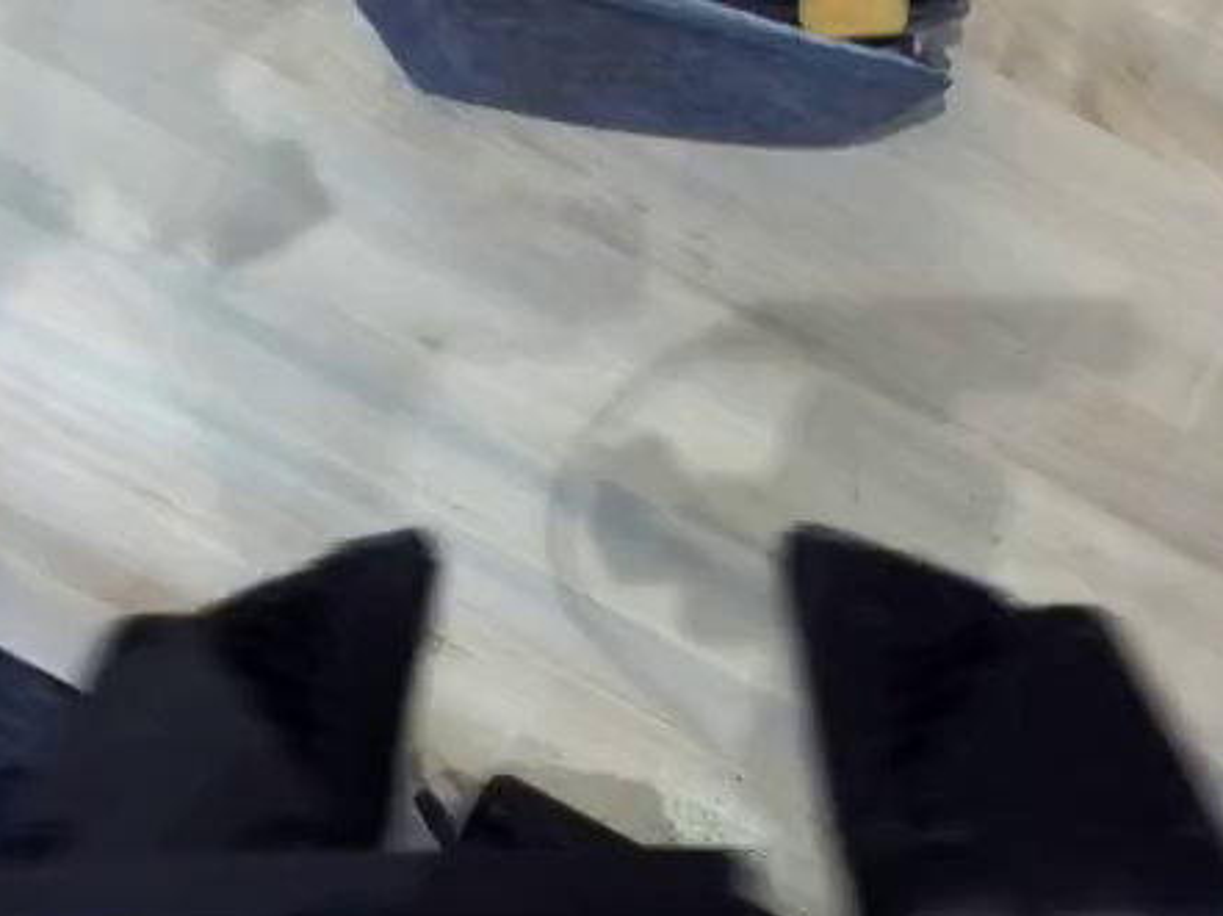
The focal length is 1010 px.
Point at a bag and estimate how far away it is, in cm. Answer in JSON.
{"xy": [657, 65], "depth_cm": 37.0}
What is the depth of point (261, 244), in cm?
46.0
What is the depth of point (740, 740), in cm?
47.8
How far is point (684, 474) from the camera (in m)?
0.459
